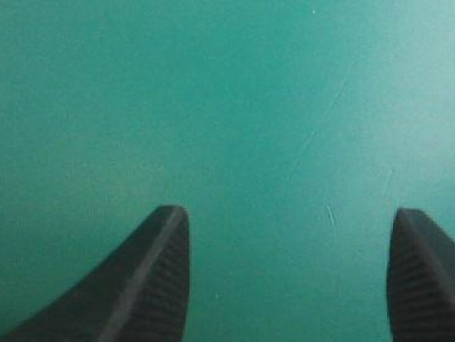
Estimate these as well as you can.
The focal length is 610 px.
### fingertips to the teal-green cover at pixel (260, 8), full move in tool frame pls
To get to the teal-green cover at pixel (260, 8): 0.013 meters left, 0.001 meters up and 0.209 meters forward.

